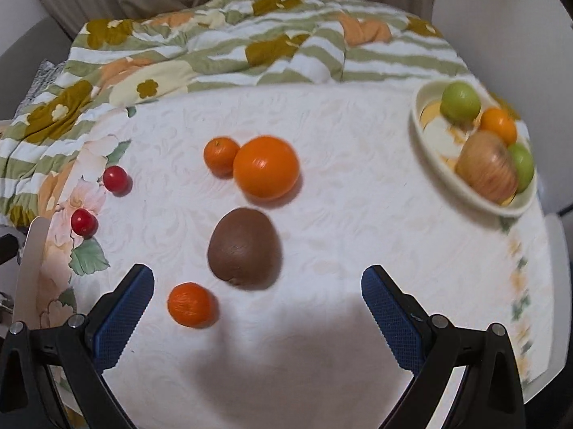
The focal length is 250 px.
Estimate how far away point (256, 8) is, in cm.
81.1
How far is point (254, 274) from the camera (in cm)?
16.8
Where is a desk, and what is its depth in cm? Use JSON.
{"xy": [356, 229], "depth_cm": 20.0}
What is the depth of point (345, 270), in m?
0.186
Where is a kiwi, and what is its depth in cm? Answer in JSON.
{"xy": [244, 253], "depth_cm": 16.8}
